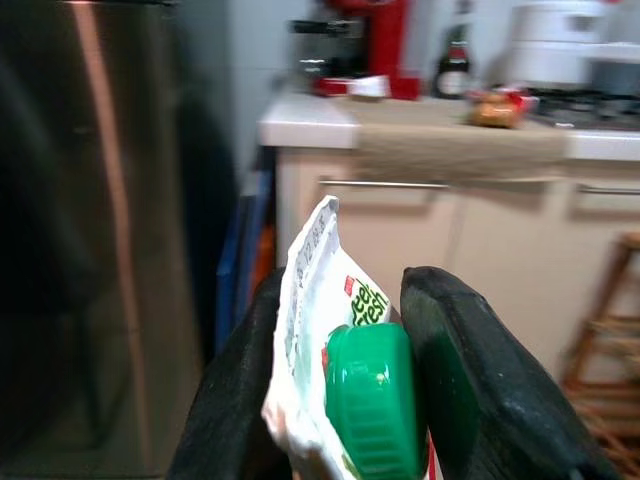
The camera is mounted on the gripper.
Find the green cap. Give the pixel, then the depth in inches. (340, 371), 2.8 inches
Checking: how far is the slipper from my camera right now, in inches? I don't see any slipper in this image.
